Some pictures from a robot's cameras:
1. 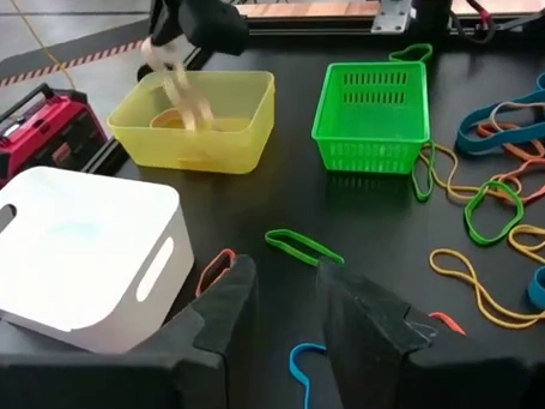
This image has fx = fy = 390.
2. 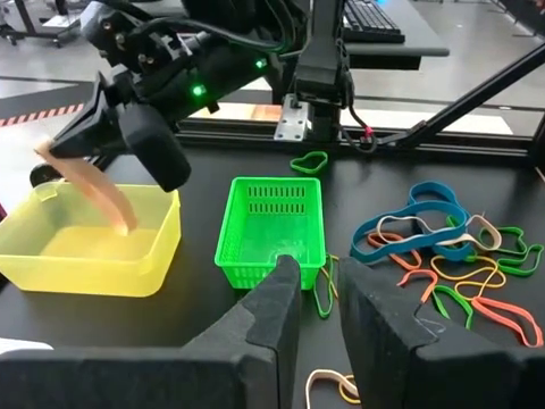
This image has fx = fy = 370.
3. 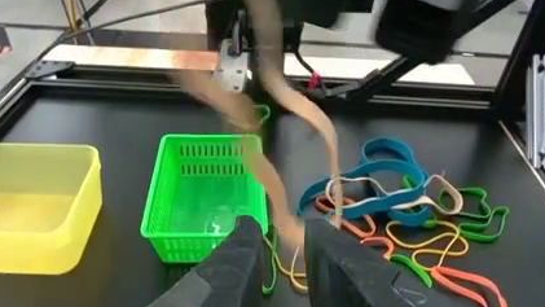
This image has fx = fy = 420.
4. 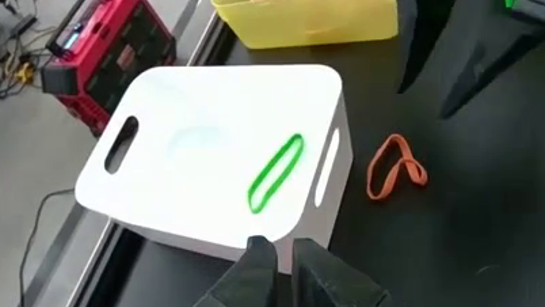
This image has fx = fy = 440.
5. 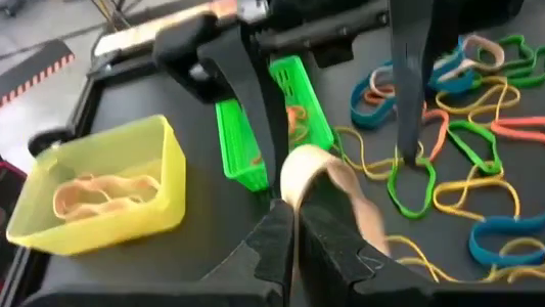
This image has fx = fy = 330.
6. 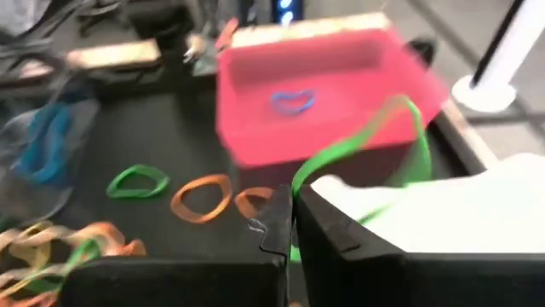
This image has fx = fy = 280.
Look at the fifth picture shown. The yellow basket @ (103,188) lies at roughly 0.410 meters from the camera.
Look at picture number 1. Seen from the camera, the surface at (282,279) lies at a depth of 0.356 meters.
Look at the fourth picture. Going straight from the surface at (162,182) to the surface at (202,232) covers 0.110 meters.
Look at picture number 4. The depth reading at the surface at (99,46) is 1.555 meters.
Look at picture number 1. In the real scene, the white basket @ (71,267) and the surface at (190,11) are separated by 0.271 meters, point to point.
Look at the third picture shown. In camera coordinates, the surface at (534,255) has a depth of 0.442 meters.
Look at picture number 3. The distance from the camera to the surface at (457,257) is 0.435 meters.
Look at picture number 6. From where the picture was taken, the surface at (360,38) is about 0.417 meters away.
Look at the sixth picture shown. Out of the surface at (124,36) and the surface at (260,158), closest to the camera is the surface at (260,158).
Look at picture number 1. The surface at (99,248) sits 0.396 meters from the camera.
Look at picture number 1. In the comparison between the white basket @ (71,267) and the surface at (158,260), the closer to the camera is the surface at (158,260).
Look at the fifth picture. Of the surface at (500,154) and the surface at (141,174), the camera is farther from the surface at (141,174).
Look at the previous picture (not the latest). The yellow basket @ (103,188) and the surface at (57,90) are 2.341 meters apart.
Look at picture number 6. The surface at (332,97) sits 0.413 meters from the camera.
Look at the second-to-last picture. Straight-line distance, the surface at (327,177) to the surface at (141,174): 0.376 meters.
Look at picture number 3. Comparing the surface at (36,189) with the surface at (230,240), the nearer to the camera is the surface at (230,240).
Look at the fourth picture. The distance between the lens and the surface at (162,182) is 0.395 meters.
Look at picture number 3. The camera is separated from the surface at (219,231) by 0.440 meters.
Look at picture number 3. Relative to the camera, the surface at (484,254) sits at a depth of 0.441 meters.
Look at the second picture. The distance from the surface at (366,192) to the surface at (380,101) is 2.354 meters.
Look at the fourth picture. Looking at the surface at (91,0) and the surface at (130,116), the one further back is the surface at (91,0).
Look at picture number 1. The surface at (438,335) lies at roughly 0.065 meters from the camera.
